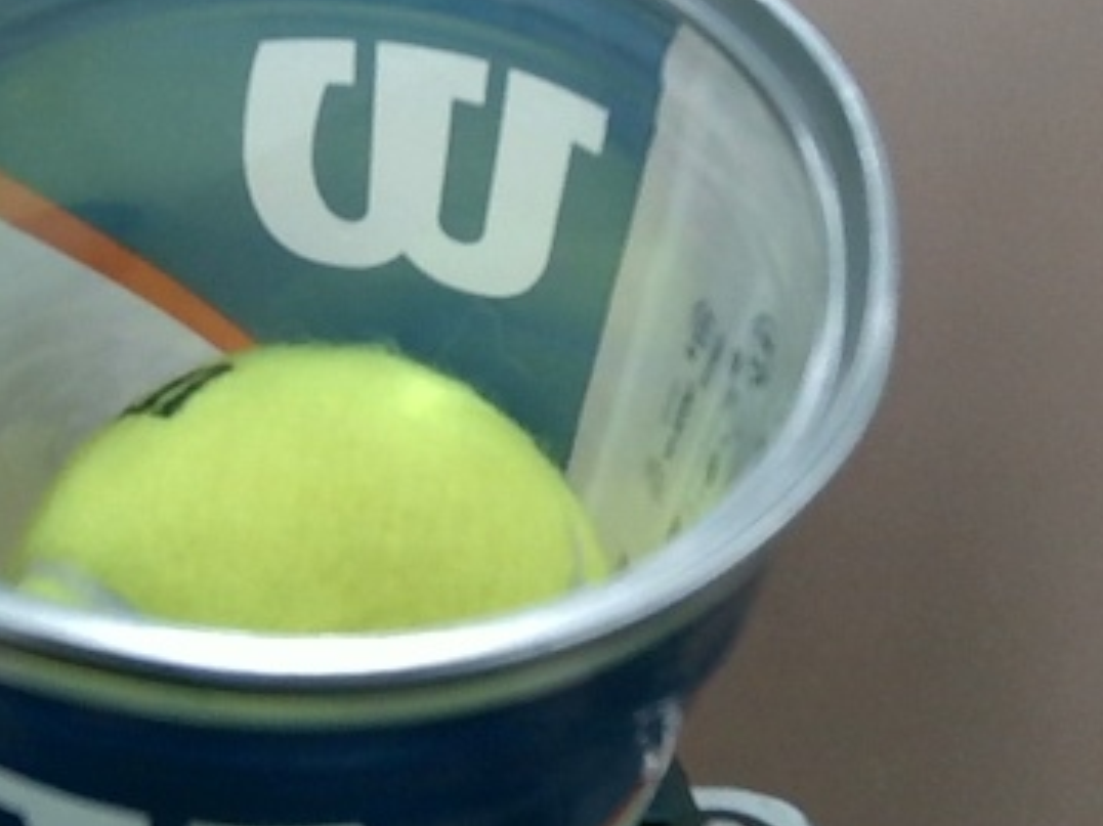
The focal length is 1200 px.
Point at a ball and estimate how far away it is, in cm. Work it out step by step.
Position in the image: (296, 486)
Edges: (53, 488), (566, 488)
Apparent span = 566 - 53 = 513 px
True span: about 6.5 cm
Depth = focal length * true span / apparent span = 1200 * 6.5 / 513 = 15.2 cm
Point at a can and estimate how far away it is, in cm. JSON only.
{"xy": [145, 112], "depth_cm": 13.2}
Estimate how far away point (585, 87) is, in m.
0.12
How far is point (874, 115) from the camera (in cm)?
37.2
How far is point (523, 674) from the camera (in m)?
0.07
